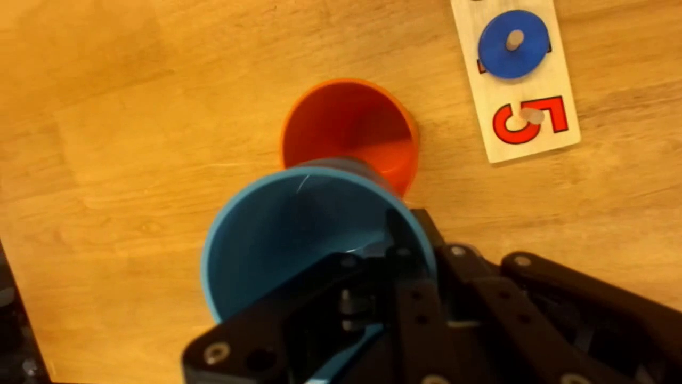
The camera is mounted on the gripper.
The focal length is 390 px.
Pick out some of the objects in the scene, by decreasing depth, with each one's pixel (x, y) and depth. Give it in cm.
orange cup: [357, 118], 27.9 cm
blue disc: [494, 57], 23.1 cm
wooden number board: [513, 54], 22.7 cm

